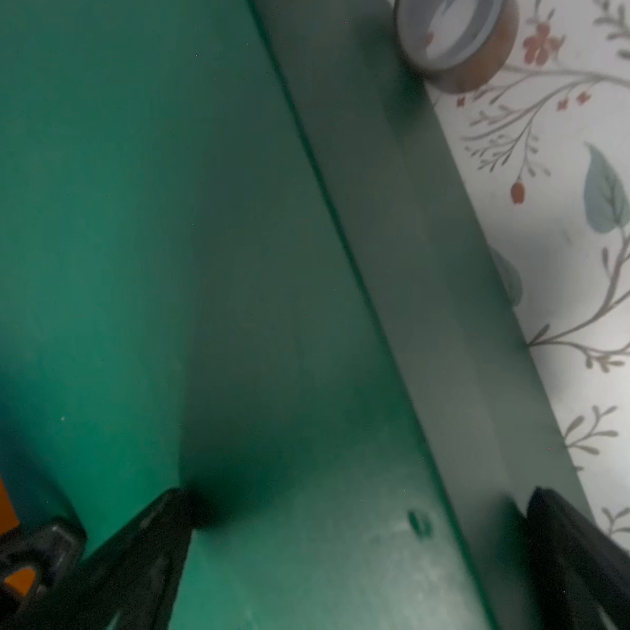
<question>In the tool frame, what is the left/right and up/down move toward the tape roll (cm)? Format: JSON Positive means right and down.</question>
<answer>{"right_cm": 3.7, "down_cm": -11.7}</answer>
<question>How far must the end effector move forward until its tips are level with the tape roll (cm)? Format: JSON</question>
<answer>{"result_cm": 11.8}</answer>
